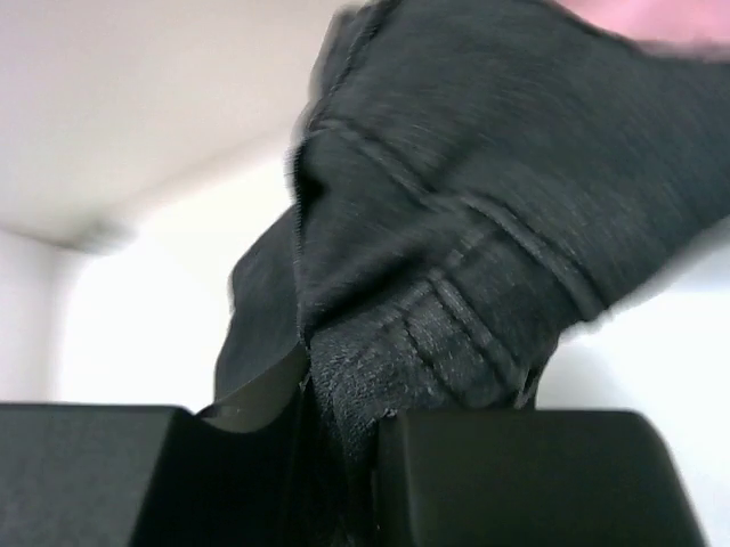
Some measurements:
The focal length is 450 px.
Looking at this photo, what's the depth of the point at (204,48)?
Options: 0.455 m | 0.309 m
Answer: 0.455 m
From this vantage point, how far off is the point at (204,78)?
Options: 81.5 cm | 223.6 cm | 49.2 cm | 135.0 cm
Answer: 49.2 cm
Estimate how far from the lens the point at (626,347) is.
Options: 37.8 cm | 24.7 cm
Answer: 37.8 cm
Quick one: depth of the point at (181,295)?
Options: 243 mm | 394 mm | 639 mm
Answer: 639 mm
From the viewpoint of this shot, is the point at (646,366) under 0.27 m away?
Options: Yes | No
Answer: No
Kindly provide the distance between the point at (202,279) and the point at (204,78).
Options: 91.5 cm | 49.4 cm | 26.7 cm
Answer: 26.7 cm
